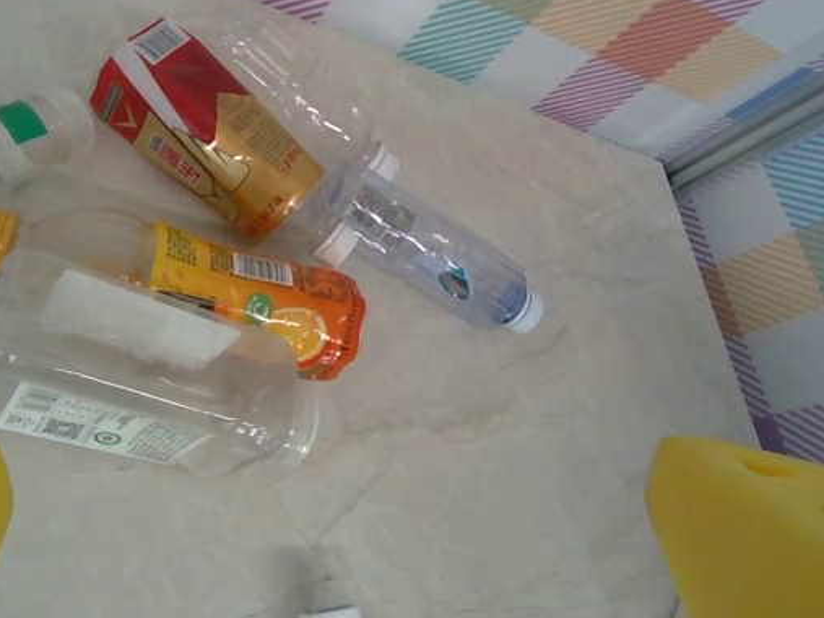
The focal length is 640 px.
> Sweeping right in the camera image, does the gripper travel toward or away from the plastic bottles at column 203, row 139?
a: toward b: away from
b: away from
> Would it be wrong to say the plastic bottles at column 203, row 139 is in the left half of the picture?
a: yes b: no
b: no
